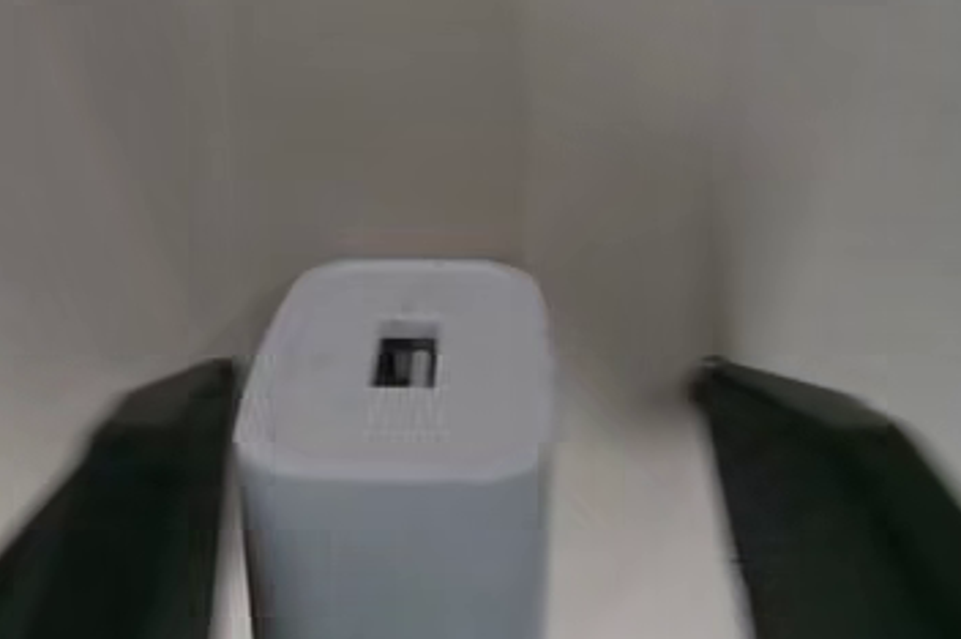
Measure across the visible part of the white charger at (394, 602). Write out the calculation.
Actual span: about 2.3 cm
Opposite edges: (252, 602), (544, 602)
Span in pixels = 544 - 252 = 292 px
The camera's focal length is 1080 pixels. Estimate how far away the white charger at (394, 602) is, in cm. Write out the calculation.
Depth = focal length * actual span / span in pixels = 1080 * 2.3 / 292 = 8.5 cm
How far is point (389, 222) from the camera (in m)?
0.10
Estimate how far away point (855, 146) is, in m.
0.09
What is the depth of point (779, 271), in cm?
10.0
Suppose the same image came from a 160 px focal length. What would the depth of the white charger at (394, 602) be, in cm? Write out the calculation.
Depth = focal length * actual span / span in pixels = 160 * 2.3 / 292 = 1.3 cm
